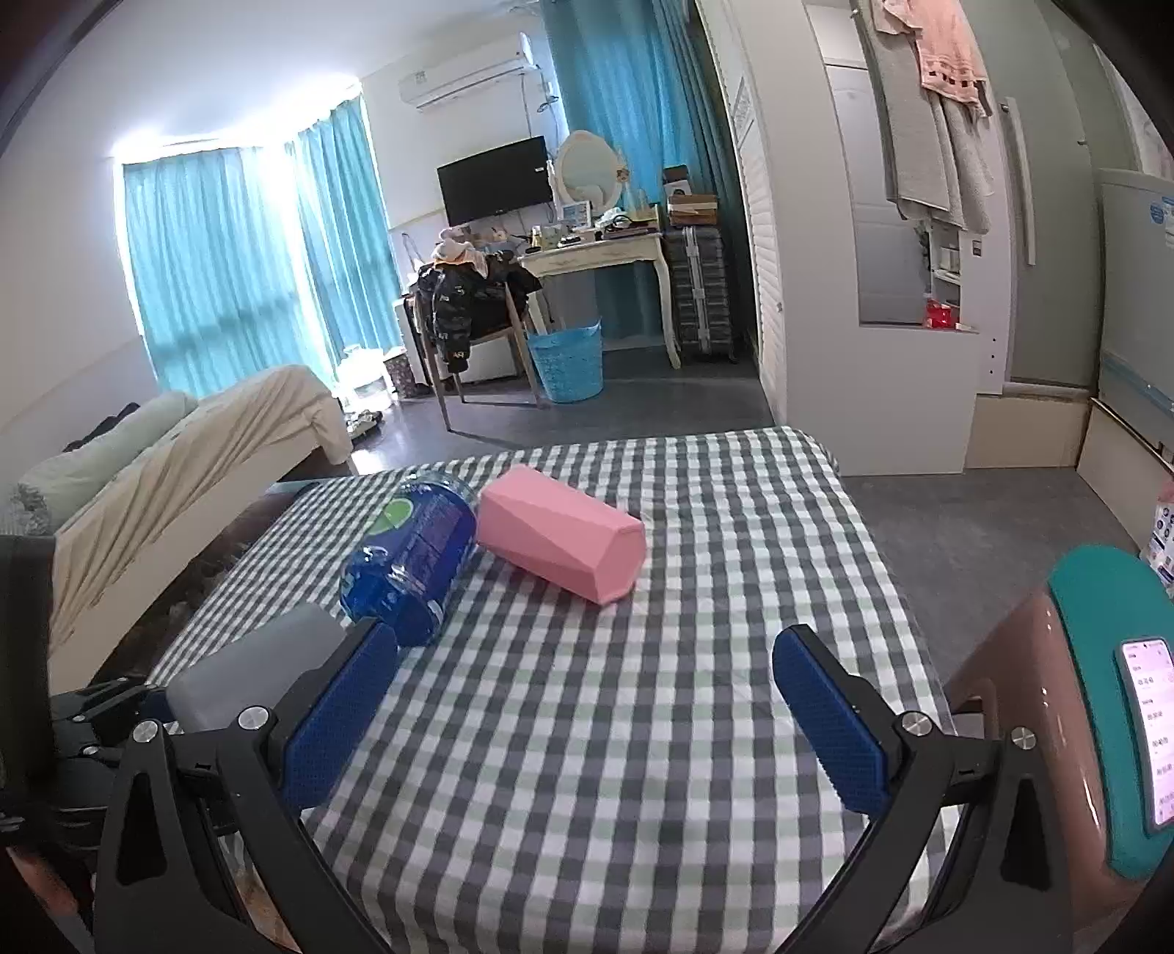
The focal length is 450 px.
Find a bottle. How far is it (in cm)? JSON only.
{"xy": [401, 571], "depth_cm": 23.2}
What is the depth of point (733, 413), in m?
1.697
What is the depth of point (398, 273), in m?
2.795
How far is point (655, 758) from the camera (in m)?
0.174
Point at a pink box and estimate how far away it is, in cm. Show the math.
Location: (536, 521)
Endpoints: (481, 497), (639, 571)
Size in pixels = √((639 - 481)² + (571 - 497)²) = 174 px
True size ≈ 10.8 cm
Distance = focal length · true size / size in pixels = 450 · 10.8 / 174 = 27.9 cm
